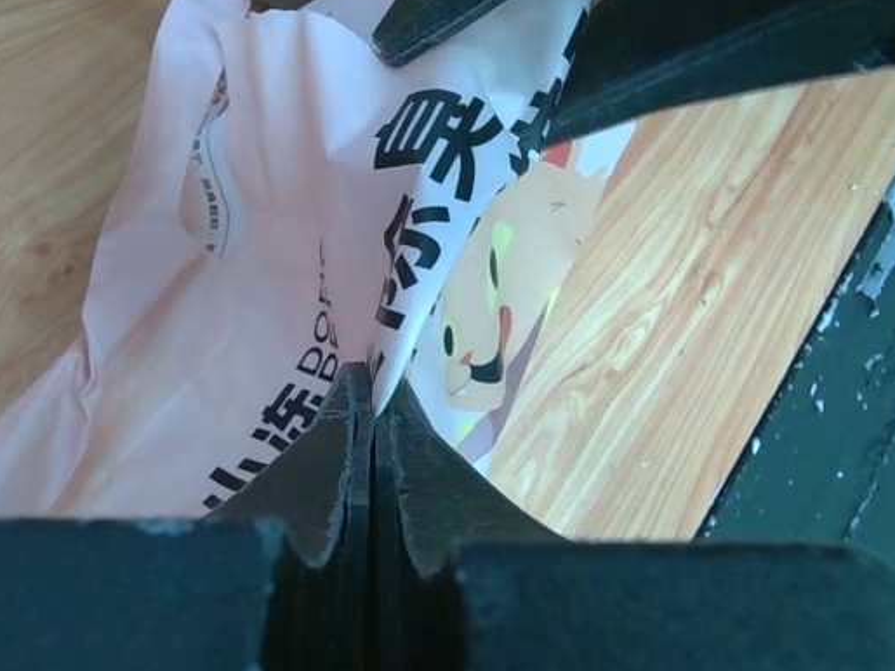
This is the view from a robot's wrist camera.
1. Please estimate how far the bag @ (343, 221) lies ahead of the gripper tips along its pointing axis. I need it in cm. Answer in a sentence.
The approach-axis offset between the TCP and the bag @ (343, 221) is 2.0 cm.
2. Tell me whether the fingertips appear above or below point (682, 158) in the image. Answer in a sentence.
The fingertips appear below point (682, 158) in the image.
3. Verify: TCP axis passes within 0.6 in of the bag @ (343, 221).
no
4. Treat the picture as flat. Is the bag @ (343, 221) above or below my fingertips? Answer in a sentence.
The bag @ (343, 221) appears above the fingertips in the picture.
